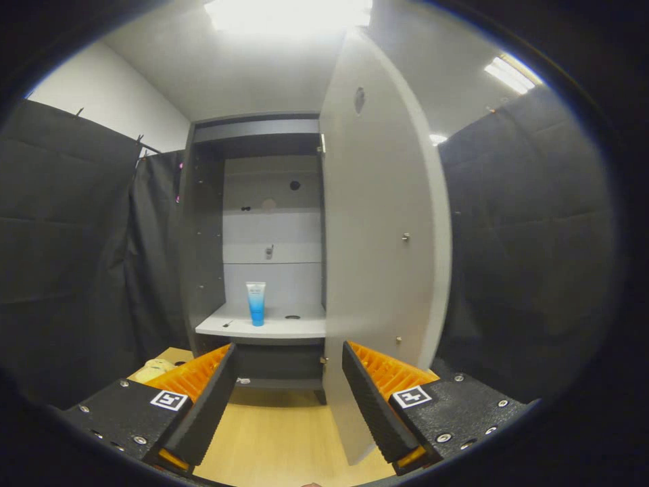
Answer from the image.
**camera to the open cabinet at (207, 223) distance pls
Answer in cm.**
The camera is 58.1 cm from the open cabinet at (207, 223).

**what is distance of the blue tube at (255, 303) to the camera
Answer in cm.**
It's about 52.0 cm away.

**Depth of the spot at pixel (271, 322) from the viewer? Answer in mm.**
The camera is 552 mm from the spot at pixel (271, 322).

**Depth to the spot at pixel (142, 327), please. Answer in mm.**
830 mm, roughly.

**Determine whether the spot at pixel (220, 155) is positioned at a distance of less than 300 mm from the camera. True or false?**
false

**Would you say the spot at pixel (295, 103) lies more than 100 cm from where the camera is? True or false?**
true

